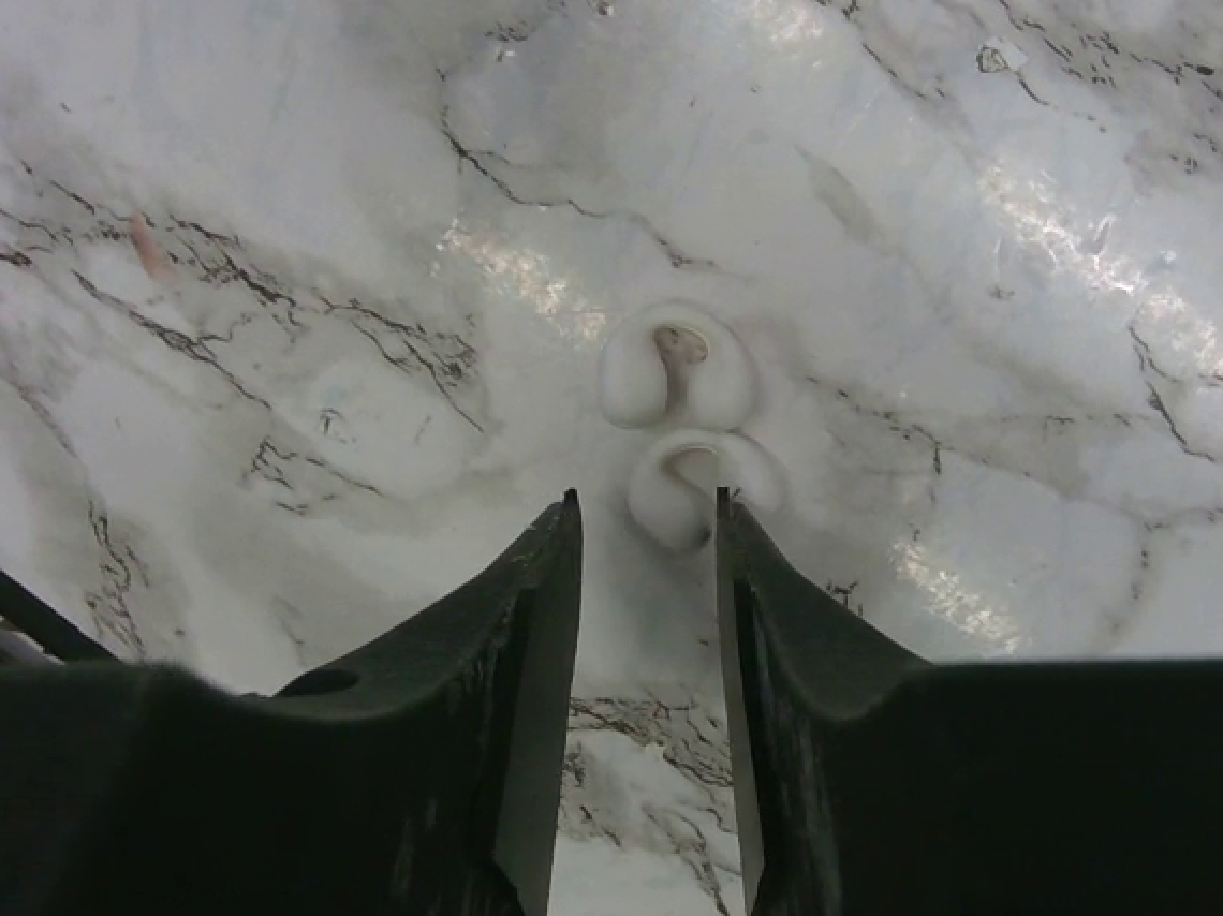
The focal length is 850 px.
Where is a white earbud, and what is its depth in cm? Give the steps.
Position in the image: (721, 389)
Edge pixels: (601, 363), (752, 367)
Span in the image = √((752 − 601)² + (367 − 363)²) = 151 px
Actual span ≈ 2.7 cm
Distance from the camera = focal length × actual span ÷ span in the image = 850 × 2.7 ÷ 151 = 15.2 cm
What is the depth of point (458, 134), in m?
0.152
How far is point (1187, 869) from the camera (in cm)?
2.9
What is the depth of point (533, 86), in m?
0.148
